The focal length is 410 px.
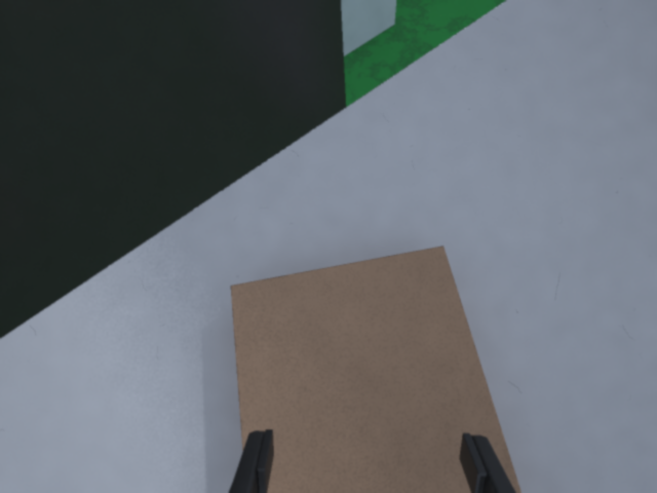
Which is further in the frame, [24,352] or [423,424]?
[24,352]

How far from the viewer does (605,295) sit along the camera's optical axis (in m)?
0.214

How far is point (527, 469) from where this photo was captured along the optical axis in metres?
0.185

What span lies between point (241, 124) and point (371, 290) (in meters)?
0.584

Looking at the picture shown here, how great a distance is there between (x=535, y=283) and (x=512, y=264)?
0.015 m

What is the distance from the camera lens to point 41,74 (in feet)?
1.496

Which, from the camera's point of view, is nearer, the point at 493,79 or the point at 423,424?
the point at 423,424

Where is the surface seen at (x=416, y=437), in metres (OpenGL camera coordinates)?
(0.037, -0.081, -0.173)

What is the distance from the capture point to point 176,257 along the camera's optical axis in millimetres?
242

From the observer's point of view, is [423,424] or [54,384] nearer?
[423,424]

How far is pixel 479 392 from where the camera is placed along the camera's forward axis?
0.178m

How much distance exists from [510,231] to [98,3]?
0.482 meters

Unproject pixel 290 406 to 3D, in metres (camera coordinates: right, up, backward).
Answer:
(-0.017, -0.071, -0.181)

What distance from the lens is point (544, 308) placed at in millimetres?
214

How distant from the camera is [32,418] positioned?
0.211 meters

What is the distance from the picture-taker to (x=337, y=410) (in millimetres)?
179

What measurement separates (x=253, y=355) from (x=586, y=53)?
29.6 cm

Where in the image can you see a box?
(363, 377)
